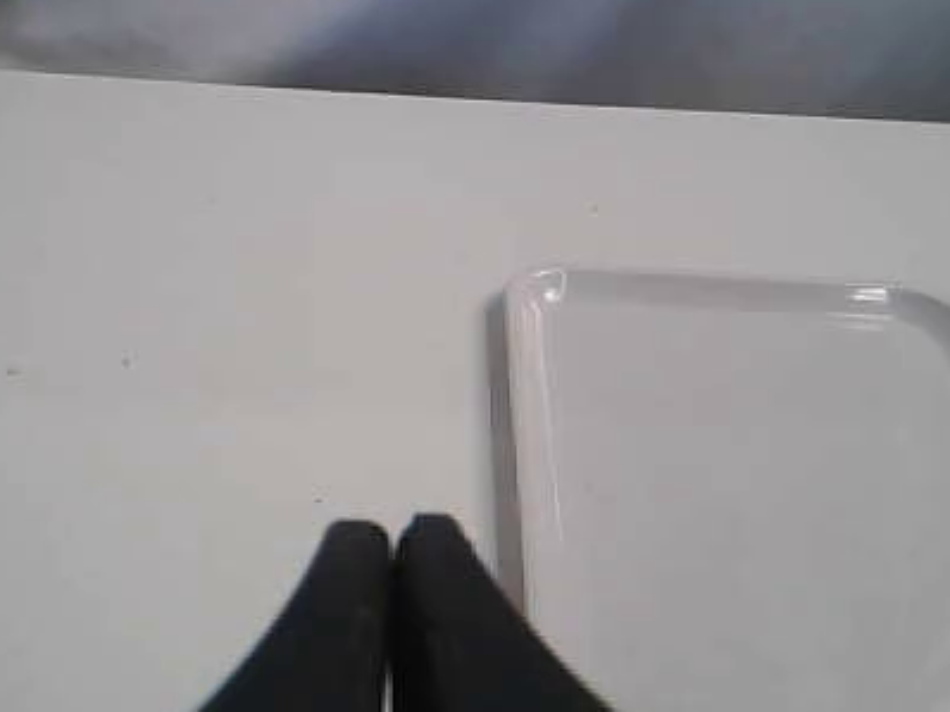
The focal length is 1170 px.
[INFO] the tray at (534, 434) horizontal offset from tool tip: right 5.3 centimeters
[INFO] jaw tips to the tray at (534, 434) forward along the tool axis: 28.4 centimeters
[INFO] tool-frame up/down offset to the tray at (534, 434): down 11.1 centimeters
